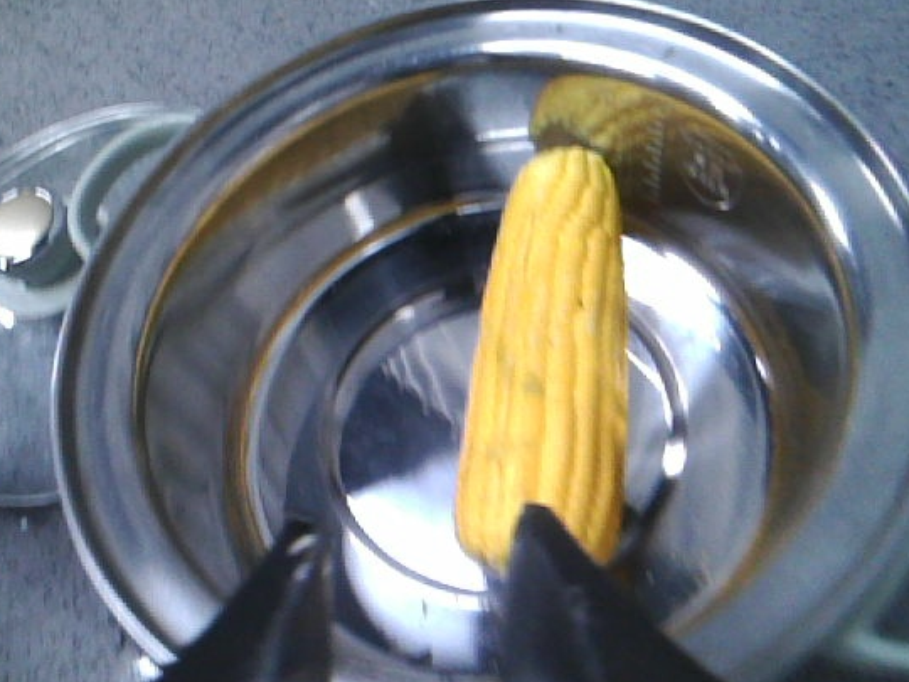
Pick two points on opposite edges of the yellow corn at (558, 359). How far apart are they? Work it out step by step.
Actual size ≈ 4.8 cm
Opposite edges: (474, 356), (628, 363)
Apparent size = √((628 − 474)² + (363 − 356)²) = 154 px
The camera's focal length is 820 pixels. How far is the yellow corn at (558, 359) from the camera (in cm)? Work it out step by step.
Depth = focal length × actual size / apparent size = 820 × 4.8 / 154 = 25.6 cm
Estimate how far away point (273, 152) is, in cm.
28.2
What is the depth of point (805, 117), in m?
0.228
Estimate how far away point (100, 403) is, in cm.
23.0
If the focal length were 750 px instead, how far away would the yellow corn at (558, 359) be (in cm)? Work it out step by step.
Depth = focal length × actual size / apparent size = 750 × 4.8 / 154 = 23.4 cm
